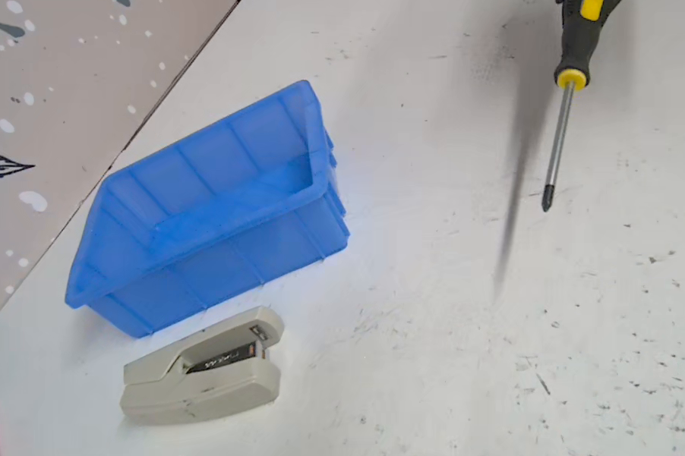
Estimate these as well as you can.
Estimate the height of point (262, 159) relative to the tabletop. approx. 1.7cm
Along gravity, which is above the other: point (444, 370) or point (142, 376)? point (142, 376)
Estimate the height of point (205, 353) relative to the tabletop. approx. 2.2cm
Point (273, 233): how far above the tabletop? approx. 4.1cm
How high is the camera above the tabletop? approx. 24.5cm
